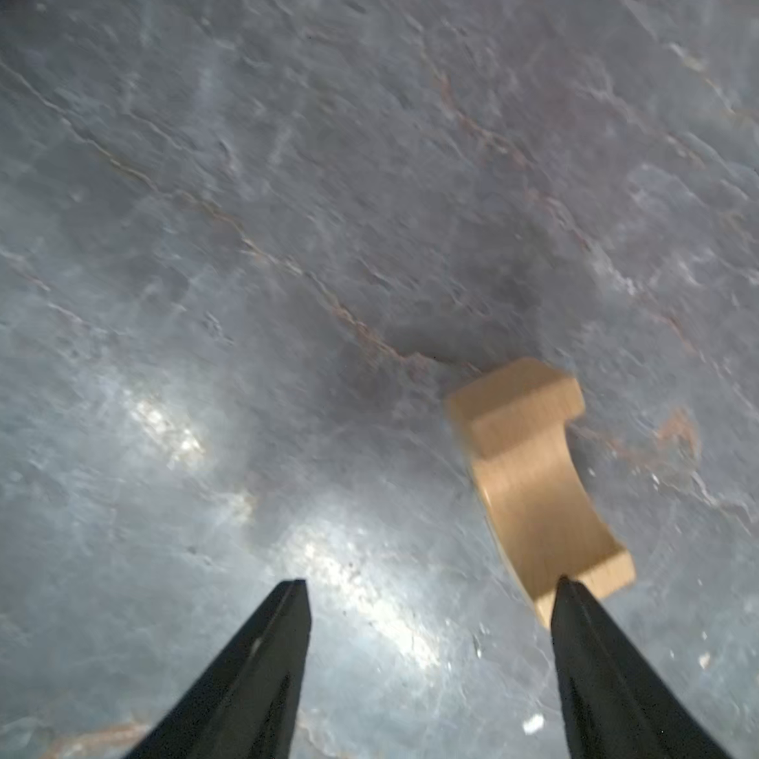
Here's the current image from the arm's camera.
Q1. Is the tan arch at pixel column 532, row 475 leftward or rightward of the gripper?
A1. right

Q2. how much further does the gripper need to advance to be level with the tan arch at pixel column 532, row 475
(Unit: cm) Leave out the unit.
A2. 3.9

